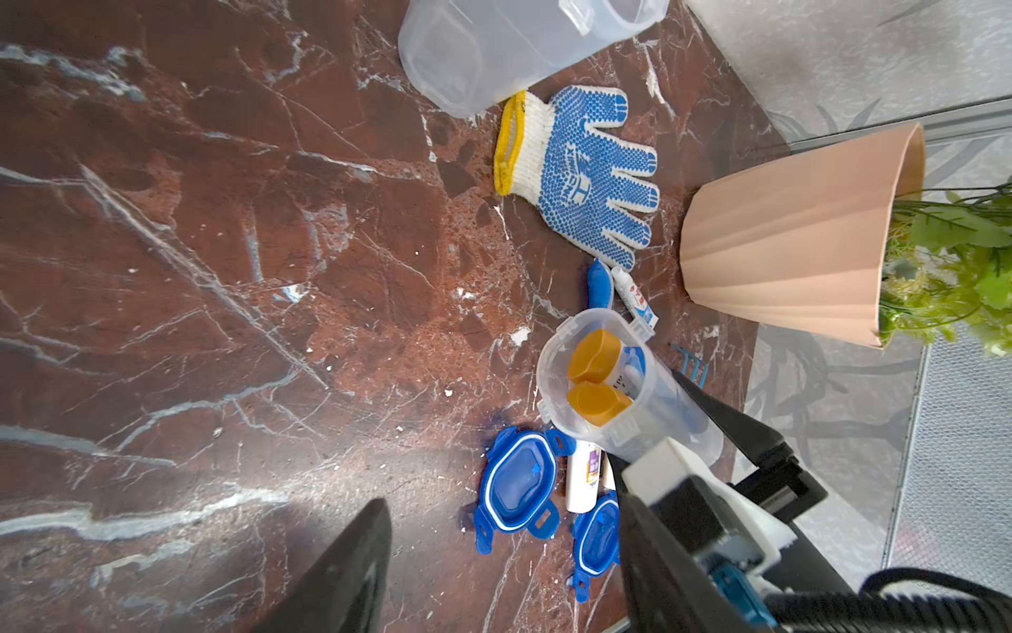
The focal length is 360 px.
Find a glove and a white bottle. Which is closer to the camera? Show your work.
Glove: pixel (564, 165), depth ≈ 30.4 cm
White bottle: pixel (585, 460), depth ≈ 34.2 cm
Depths: 30.4 < 34.2
Closer to the camera: glove
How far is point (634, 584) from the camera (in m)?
0.09
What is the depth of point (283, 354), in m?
0.20
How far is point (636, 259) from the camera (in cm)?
39.8
